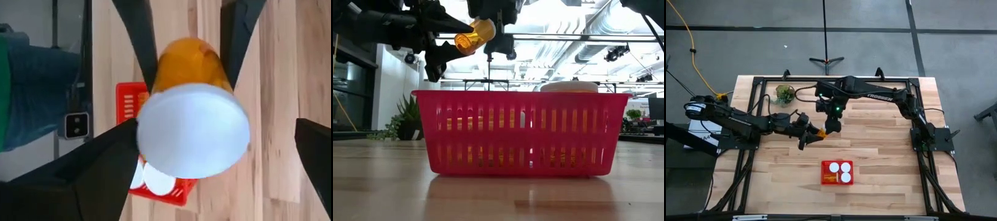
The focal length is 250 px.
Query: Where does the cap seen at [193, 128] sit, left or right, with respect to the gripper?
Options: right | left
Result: left
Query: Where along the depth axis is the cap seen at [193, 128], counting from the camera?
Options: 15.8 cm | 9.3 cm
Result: 9.3 cm
